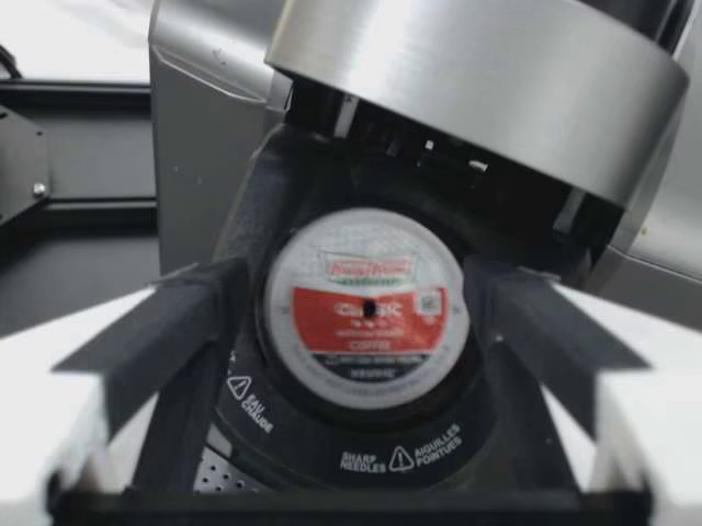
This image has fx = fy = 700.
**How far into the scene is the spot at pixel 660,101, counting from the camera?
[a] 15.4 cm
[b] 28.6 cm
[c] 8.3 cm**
[a] 15.4 cm

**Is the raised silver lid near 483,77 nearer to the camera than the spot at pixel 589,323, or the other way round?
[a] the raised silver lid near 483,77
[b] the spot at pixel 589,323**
[b] the spot at pixel 589,323

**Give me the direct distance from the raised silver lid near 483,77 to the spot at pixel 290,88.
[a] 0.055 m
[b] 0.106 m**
[b] 0.106 m

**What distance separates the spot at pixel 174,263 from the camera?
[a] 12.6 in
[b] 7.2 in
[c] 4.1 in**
[a] 12.6 in

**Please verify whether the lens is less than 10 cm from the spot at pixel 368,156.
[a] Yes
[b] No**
[b] No

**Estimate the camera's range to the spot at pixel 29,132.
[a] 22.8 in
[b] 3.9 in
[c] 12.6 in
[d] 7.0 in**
[a] 22.8 in

